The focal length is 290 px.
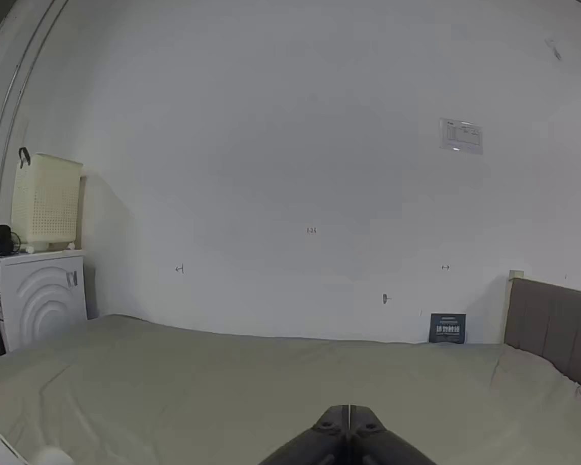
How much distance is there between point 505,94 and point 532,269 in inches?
36.32

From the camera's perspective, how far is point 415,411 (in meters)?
0.537

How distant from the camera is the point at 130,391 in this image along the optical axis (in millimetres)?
615

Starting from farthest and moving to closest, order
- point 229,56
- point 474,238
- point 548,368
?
point 229,56 > point 474,238 > point 548,368

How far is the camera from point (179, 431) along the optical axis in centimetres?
47.4

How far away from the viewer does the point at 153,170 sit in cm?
140.2

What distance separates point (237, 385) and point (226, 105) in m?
1.230

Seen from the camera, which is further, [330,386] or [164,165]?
[164,165]

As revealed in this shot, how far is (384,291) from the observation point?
3.818 ft

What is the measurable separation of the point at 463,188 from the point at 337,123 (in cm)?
63.8

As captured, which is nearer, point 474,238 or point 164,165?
point 474,238

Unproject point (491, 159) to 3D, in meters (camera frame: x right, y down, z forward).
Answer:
(0.912, -0.387, 1.109)

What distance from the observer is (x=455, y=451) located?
36.8 centimetres

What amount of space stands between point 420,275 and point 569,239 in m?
0.882

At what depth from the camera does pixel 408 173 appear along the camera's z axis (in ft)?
3.864

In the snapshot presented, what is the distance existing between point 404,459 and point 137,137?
1.753 meters

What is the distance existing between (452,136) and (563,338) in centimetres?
98.1

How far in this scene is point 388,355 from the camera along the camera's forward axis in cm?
92.4

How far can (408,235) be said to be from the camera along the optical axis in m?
1.162

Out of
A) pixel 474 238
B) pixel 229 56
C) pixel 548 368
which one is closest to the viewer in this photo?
pixel 548 368

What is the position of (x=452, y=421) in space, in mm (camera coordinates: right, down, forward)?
(346, 414, 466)

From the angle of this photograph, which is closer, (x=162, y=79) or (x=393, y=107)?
(x=393, y=107)

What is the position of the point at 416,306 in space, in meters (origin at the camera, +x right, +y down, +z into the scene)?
(0.541, 0.316, 1.133)
